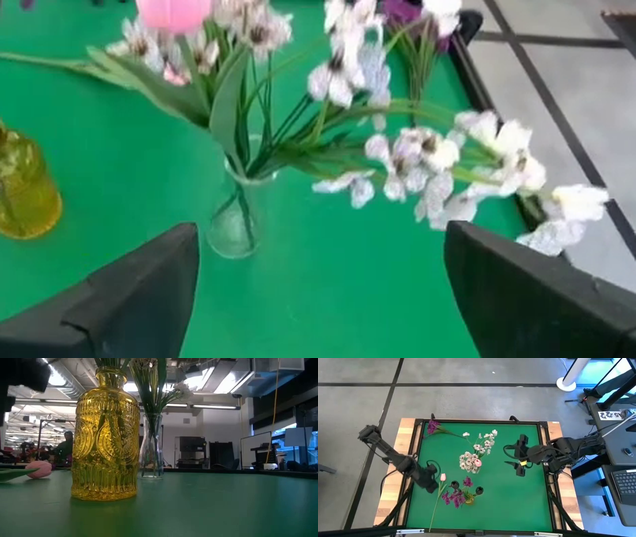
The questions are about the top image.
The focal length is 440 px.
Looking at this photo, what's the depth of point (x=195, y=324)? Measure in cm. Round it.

Point (x=195, y=324) sits about 40 centimeters away.

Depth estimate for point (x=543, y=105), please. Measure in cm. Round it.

The depth is 220 centimeters.

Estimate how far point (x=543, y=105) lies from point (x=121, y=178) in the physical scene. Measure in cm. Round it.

About 219 centimeters apart.

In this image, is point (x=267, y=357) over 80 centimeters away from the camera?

no

